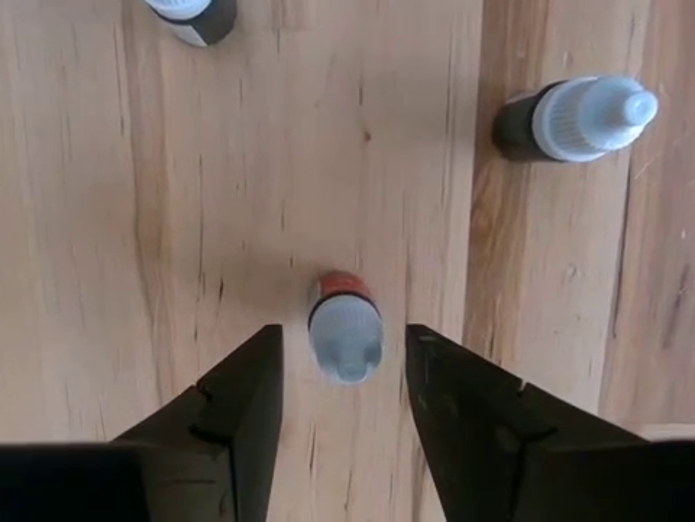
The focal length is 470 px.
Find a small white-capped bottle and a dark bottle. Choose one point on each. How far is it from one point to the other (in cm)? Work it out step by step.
Small white-capped bottle: pixel (584, 116), depth ~ 9.3 cm
Dark bottle: pixel (191, 28), depth ~ 11.3 cm
Difference in the image plane ~ 8.8 cm
Depth difference = 11.3 - 9.3 = 2.0 cm
Straight-line distance = sqrt(difference in the image plane**2 + depth difference**2) = sqrt(8.8**2 + 2.0**2) = 9.0 cm
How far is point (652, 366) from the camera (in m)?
0.143
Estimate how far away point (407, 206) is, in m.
0.136
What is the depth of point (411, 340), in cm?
9.8
